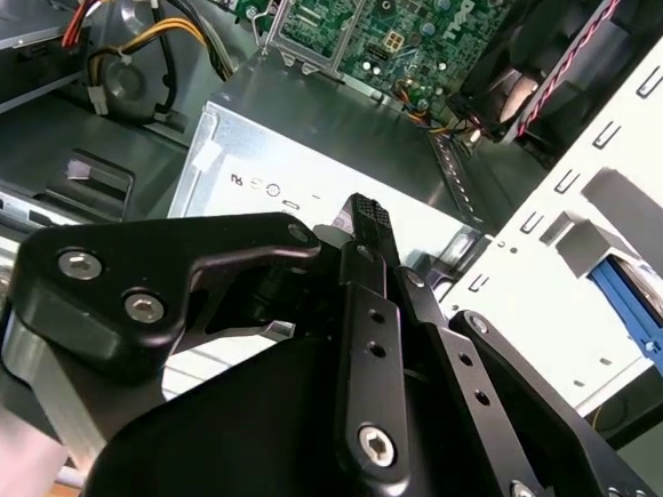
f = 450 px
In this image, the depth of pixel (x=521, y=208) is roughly 19.3 cm.
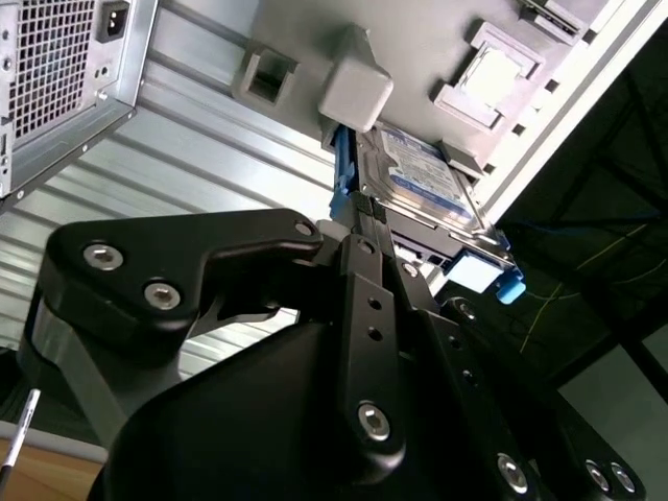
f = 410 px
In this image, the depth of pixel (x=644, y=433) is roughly 141.1 cm.
